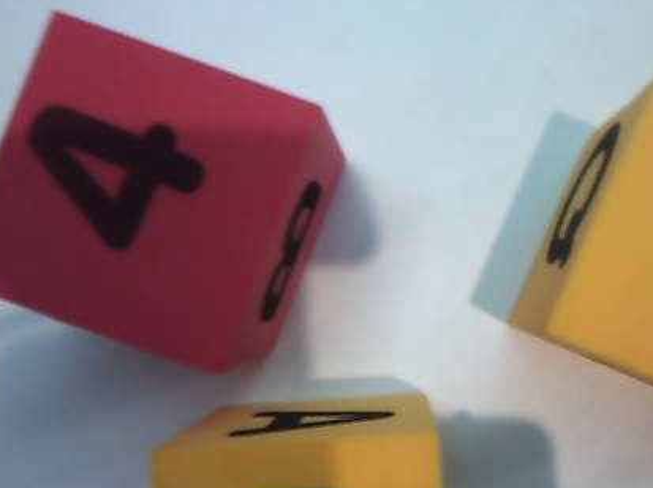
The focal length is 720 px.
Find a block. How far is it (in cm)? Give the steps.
Position in the image: (150, 210)
Opposite edges: (104, 333), (205, 65)
Size in the image = sqrt((205 - 104)^2 + (333 - 65)^2) = 286 px
Actual size ≈ 5.0 cm
Depth = focal length * actual size / size in the image = 720 * 5.0 / 286 = 12.6 cm
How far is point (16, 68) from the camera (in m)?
0.177
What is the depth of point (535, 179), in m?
0.176
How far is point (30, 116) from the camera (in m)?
0.126
